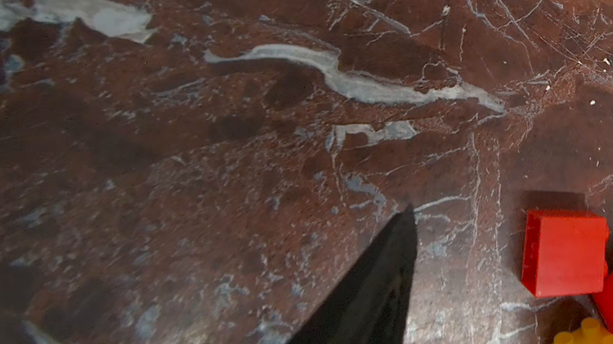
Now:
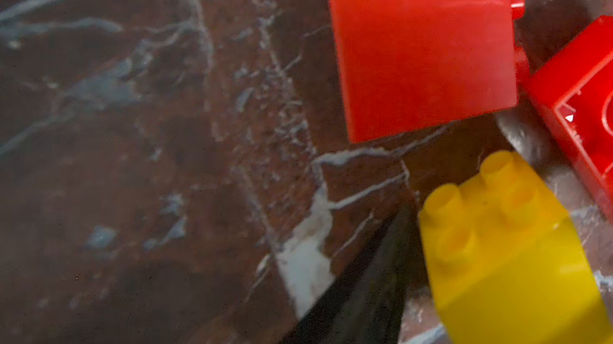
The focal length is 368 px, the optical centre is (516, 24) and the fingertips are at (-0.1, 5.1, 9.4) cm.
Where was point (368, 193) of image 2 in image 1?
[518, 332]
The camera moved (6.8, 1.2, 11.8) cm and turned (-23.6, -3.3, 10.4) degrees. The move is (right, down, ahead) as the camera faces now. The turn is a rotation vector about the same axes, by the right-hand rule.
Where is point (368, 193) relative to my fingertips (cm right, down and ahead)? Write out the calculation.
In image 1: (518, 332)
Lens distortion: small
Without the rotation = (518, 332) rotated by (23.6, 3.3, -10.4) degrees = (570, 128)
Shift in x = 570 - 368 = 202 px
Pixels from centre = 570 - 516 = 54 px
Depth = (focal length · move right - pixels from centre · move ahead) / shift = (368 · 6.8 - 54 · 11.8) / 202 = (2502.4 - 637.2) / 202 = 1865.2 / 202 = 9.2 cm
Right of the camera ≈ -3.7 cm
Down from the camera ≈ 4.0 cm
From the fingertips = (right, down, depth) - fingertips = (-3.7, 4.0, 9.2) - (-0.1, 5.1, 9.4) = (-3.6, -1.1, -0.2) cm
Would the fingertips close on that exact spot? maybe
